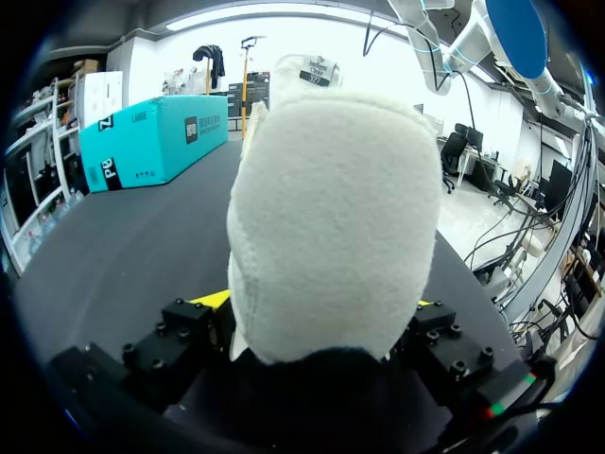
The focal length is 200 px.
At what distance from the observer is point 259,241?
4.6 centimetres

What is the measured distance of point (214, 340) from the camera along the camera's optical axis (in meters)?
0.068

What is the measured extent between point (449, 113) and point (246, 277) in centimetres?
411.0

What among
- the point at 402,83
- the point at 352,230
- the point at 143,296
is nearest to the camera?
the point at 352,230

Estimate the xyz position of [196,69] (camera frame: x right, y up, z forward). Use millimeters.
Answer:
(-1765, 2432, 2082)

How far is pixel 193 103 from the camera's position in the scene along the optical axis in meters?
0.322

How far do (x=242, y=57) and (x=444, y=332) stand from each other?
3.169 meters

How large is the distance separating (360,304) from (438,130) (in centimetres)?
386.0

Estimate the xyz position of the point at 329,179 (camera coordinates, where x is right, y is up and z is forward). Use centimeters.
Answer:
(0.5, 0.9, 4.0)

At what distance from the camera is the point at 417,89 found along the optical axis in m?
2.374

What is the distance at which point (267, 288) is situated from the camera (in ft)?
0.153

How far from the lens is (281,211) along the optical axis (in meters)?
0.043

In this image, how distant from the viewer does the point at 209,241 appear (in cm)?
17.4

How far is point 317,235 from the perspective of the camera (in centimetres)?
4.3

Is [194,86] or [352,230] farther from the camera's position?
[194,86]

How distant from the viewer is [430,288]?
0.141 metres

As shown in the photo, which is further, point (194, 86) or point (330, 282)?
point (194, 86)

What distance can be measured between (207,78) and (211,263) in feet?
8.983

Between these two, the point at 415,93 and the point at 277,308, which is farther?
the point at 415,93

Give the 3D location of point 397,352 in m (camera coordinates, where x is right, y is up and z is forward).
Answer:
(0.040, -0.057, 0.068)

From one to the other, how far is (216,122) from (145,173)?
292mm

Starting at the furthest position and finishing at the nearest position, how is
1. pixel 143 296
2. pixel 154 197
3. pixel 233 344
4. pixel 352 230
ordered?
pixel 154 197
pixel 143 296
pixel 233 344
pixel 352 230

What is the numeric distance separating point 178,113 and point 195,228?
26.0 centimetres
